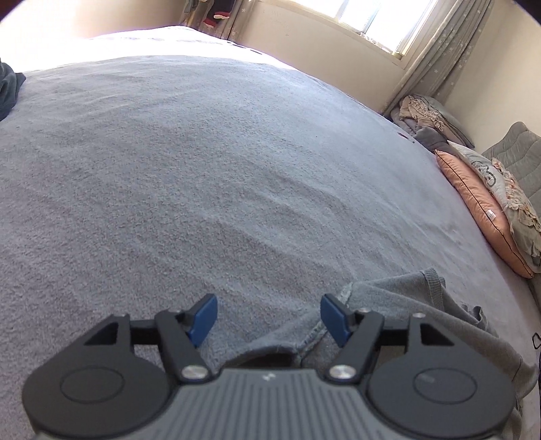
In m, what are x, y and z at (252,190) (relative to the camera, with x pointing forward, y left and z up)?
(0.274, 0.018, 0.052)

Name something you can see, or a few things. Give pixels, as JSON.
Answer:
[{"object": "grey sweatshirt", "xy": [399, 304]}, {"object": "dark garment", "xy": [8, 88]}]

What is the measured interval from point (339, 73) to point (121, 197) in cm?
237.2

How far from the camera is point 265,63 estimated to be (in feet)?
3.106

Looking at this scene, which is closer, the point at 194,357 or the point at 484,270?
the point at 194,357

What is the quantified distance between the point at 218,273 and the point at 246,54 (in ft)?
3.843

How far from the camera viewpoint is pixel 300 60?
1887 mm

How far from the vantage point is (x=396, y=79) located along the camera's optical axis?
5.794 feet

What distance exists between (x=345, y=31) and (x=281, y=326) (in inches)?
98.07

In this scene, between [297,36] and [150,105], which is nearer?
[150,105]

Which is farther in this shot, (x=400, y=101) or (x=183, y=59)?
(x=400, y=101)

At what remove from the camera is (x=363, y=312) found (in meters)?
0.104

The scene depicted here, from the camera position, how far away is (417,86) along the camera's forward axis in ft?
5.628

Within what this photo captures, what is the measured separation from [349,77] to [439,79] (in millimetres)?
901

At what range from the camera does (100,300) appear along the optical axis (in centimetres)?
13.8

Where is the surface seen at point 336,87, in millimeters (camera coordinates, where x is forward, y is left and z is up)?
(1979, -629, 1397)

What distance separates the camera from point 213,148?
0.303m

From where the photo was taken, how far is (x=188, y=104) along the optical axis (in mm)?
369
